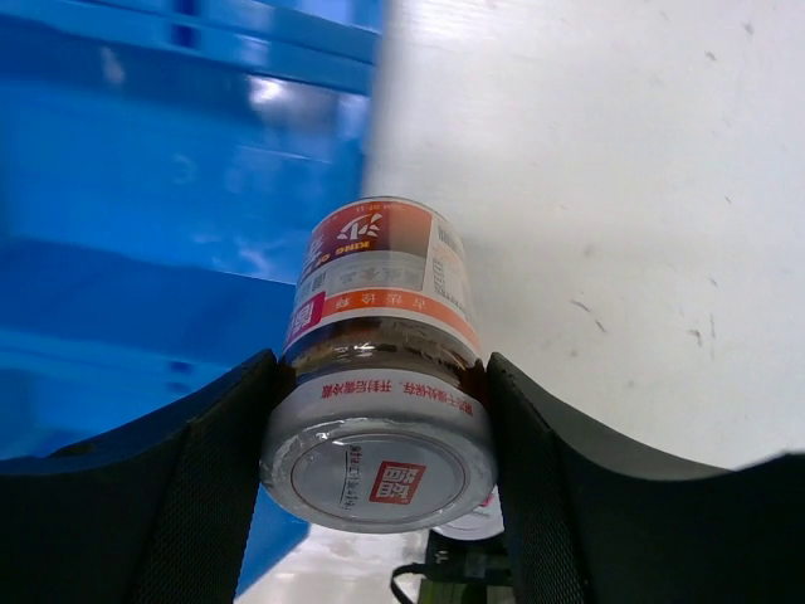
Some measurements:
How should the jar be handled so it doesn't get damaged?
Grip it firmly but gently around its sides and set it down softly, since it may be breakable.
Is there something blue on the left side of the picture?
Yes, a blue plastic object fills much of the left side.
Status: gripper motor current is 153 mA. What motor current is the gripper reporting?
The gripper motor current is reported as 153 mA.
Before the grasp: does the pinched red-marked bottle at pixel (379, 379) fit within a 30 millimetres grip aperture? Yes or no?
no
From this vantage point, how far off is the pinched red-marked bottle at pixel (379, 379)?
~109 millimetres
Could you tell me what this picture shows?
Two black gripper fingers hold a labelled jar with a white lid above a pale, marked surface, beside a blue plastic object.
